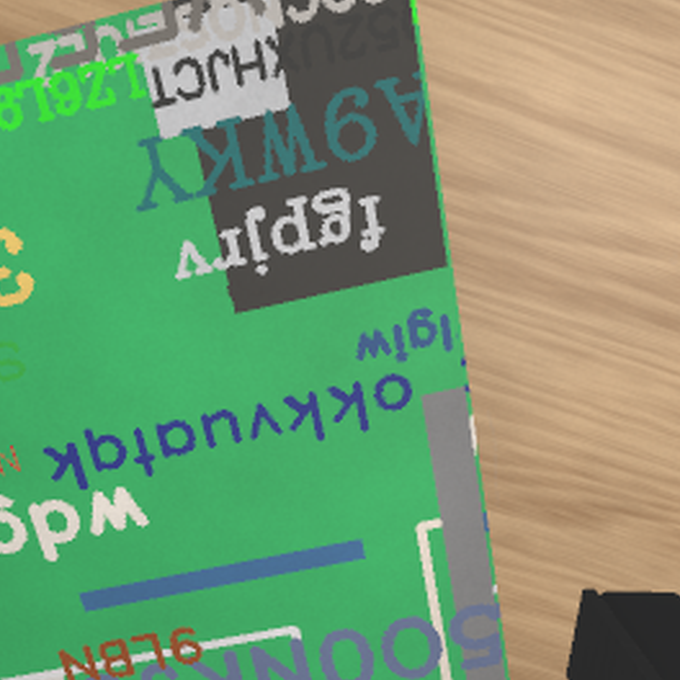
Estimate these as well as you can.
How big is the depth gap between the point at 452,629 and the point at 328,310? Give it in centimeters. Reply in plain English.
Answer:
Subtracting the depth of the point at 328,310 from that of the point at 452,629 gives 2.4 cm.
Is the camera closer to the point at 385,148 than to the point at 513,511? (Y/N)
Answer:
Y
What's the camera's distance to the book located at 127,449? Give it in centimeters. Reply in plain English.
Answer:
From the lens, the book located at 127,449 is about 14.0 cm away.
Is the point at 96,570 less than 6 cm from the camera? (Y/N)
Answer:
N
What is the distance between the point at 328,310 and the point at 96,570, measured point to point? Give it in centimeters. Reply in plain English.
Answer:
The estimated distance from the point at 96,570 to the point at 328,310 is 6.8 cm.
How far is the point at 513,511 to the book located at 127,449? Give it in centimeters. Reply in plain English.
Answer:
The real-world distance between the point at 513,511 and the book located at 127,449 is approximately 8.0 cm.
